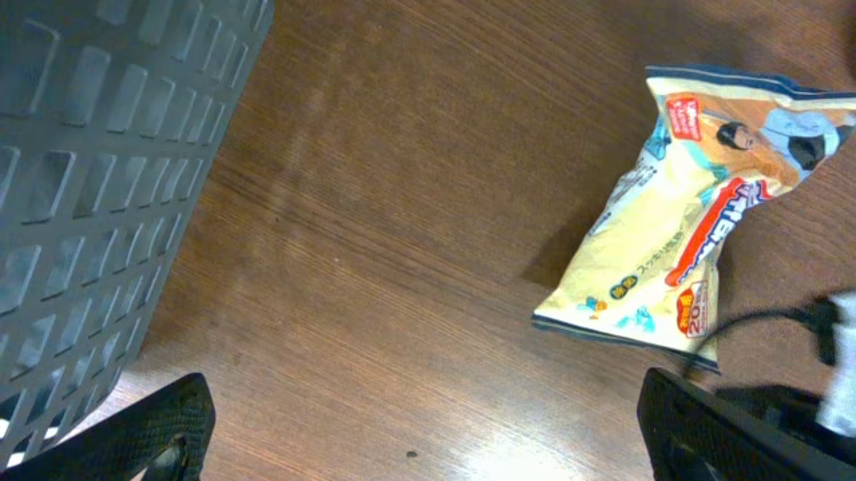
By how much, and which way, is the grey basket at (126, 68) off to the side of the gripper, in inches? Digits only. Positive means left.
4.3

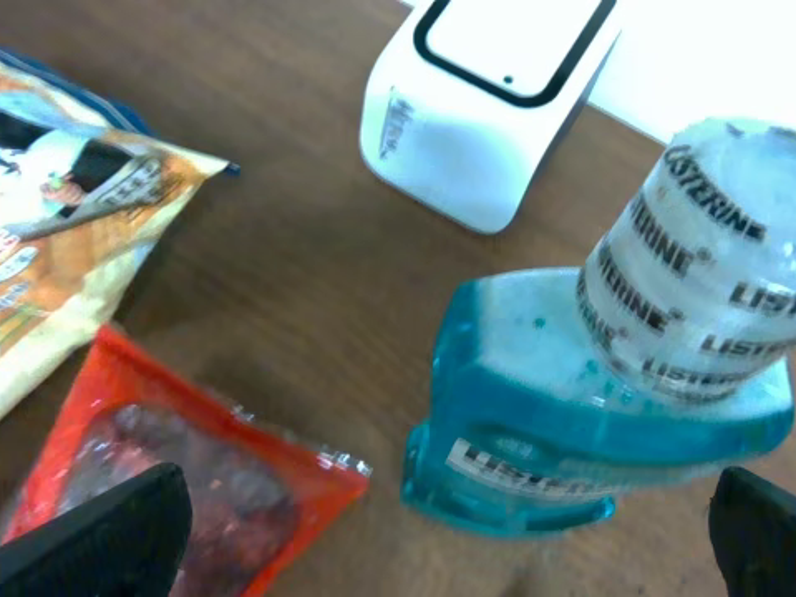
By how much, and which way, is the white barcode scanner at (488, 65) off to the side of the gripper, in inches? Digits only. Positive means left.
-0.7

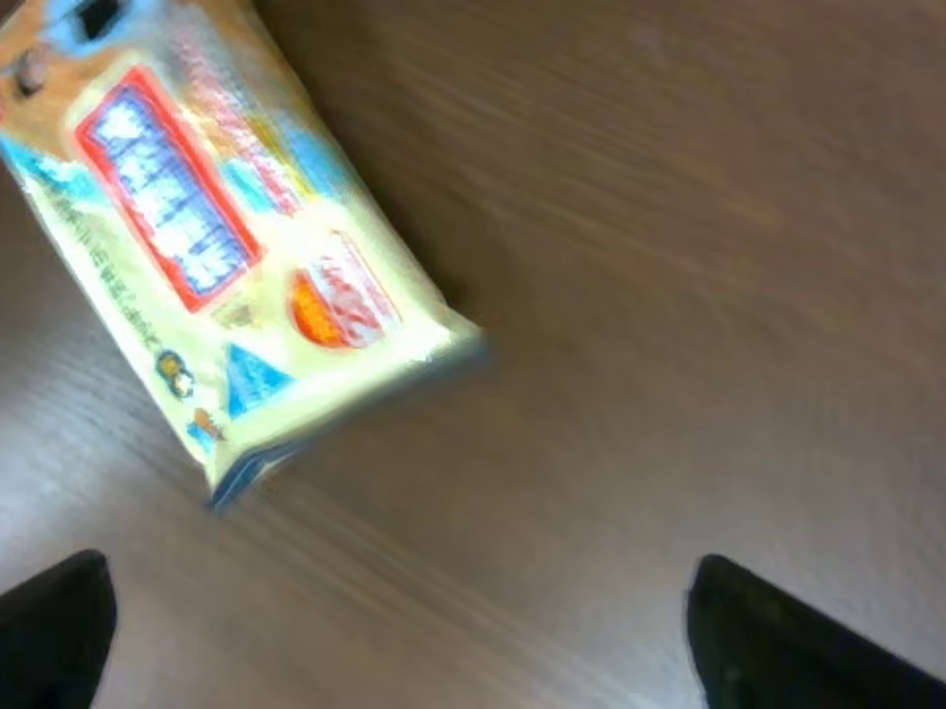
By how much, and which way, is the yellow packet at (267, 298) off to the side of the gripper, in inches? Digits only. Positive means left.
1.9

